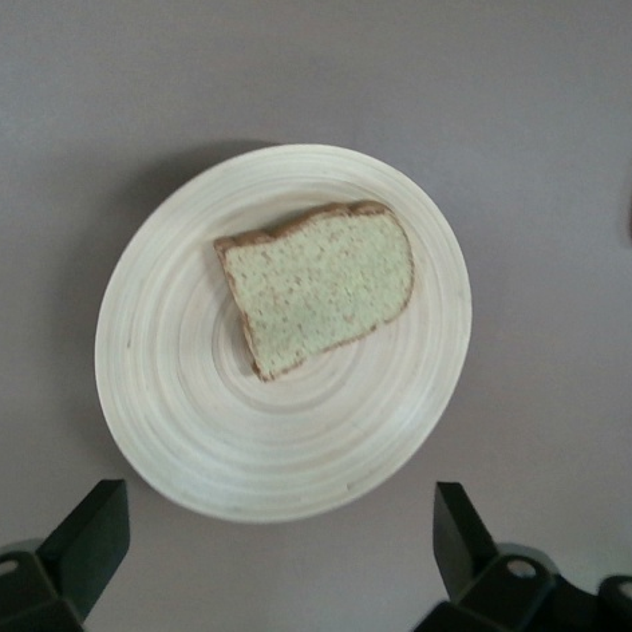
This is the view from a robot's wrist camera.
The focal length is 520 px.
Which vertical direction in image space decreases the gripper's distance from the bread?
up

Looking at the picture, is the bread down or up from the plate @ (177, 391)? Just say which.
up

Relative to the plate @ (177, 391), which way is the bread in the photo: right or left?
right

